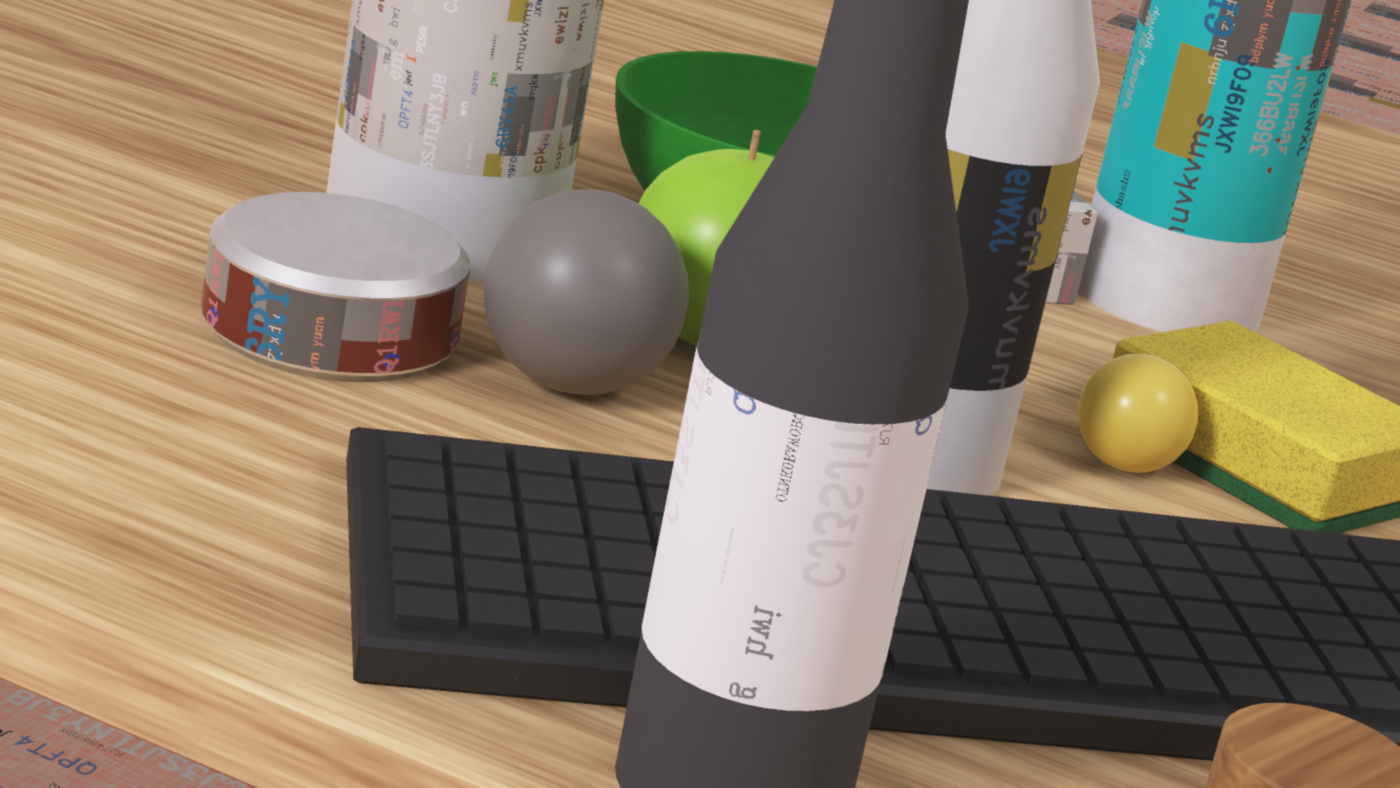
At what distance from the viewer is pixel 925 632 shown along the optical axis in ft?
2.446

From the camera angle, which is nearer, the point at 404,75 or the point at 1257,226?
the point at 404,75

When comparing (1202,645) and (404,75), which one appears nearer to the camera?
(1202,645)

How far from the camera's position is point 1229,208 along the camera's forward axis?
40.63 inches

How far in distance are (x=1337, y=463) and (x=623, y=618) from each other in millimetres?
281

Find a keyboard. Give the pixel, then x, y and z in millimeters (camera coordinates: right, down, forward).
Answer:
(972, 620), at (76, 63, 756)

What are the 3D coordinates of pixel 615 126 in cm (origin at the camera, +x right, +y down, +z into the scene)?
(-3.6, -11.4, 116.4)

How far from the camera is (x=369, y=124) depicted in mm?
955

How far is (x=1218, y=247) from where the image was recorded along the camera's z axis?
1.038 metres

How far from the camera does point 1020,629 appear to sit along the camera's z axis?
2.483 feet

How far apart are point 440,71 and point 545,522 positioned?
0.231 m

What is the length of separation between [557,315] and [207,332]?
119mm

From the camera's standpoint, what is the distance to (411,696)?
2.288 feet

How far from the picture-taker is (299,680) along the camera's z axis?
27.34 inches

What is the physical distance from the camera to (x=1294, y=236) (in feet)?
3.923

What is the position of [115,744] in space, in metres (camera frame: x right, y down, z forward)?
(-0.433, 0.260, 2.023)

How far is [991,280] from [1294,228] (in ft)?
1.349

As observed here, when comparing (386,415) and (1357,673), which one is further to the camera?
(386,415)
